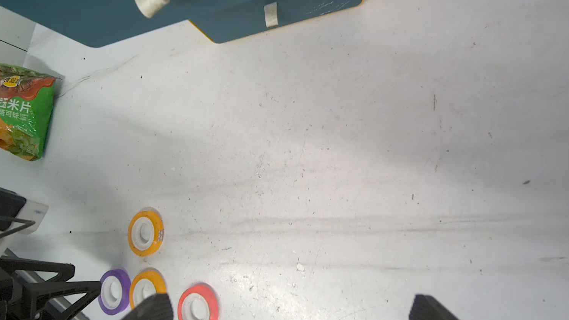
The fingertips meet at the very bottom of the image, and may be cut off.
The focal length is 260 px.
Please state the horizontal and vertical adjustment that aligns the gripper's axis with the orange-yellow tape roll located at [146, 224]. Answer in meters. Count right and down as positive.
(-0.20, 0.13)

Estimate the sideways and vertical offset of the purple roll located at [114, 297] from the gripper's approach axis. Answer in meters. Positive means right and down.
(-0.24, 0.22)

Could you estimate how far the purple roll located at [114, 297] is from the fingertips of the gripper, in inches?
14

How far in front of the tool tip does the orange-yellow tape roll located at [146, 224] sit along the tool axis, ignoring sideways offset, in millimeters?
207

